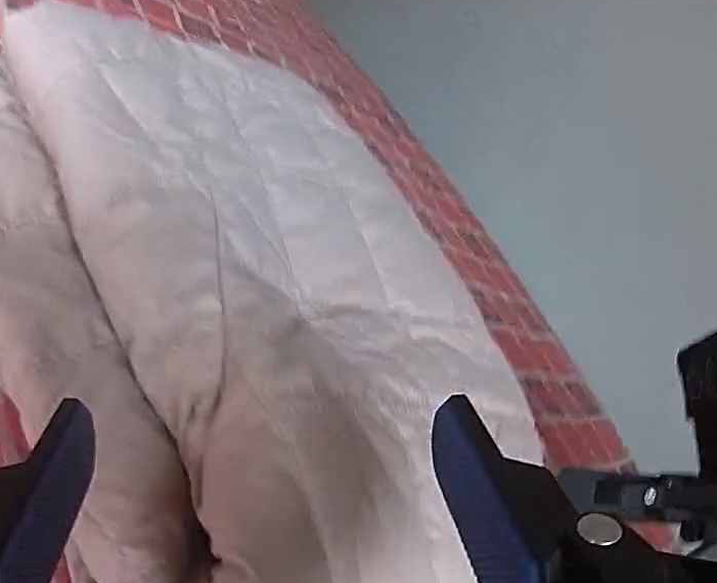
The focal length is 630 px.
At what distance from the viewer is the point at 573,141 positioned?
1.147 m

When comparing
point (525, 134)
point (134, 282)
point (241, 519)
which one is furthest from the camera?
point (525, 134)

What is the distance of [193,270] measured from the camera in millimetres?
177

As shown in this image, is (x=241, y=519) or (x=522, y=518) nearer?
(x=522, y=518)

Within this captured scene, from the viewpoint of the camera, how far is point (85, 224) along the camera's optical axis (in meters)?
0.173

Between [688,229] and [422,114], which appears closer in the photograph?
[688,229]

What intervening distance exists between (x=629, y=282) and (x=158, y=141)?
1002mm

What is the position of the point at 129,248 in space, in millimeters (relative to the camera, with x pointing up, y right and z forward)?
(12, -65, 170)

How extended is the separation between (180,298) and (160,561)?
71 millimetres

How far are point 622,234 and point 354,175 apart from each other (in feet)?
2.953

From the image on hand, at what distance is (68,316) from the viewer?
0.166m

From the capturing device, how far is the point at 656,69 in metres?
1.032

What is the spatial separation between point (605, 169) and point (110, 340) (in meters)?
1.096

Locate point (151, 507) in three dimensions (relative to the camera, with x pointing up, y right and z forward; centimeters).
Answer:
(-5.4, -4.9, 14.3)

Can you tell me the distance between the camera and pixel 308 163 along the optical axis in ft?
0.921

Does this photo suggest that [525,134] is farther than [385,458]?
Yes

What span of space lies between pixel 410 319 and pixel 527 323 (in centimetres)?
40.3

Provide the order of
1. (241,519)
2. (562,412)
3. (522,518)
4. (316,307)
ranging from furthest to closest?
(562,412)
(316,307)
(241,519)
(522,518)

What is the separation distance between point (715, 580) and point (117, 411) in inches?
5.55

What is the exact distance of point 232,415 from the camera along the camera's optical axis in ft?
0.487

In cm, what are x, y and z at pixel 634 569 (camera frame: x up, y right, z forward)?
(-3.8, 3.8, 7.4)

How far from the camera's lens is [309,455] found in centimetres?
14.9

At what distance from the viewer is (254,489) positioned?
14.0cm
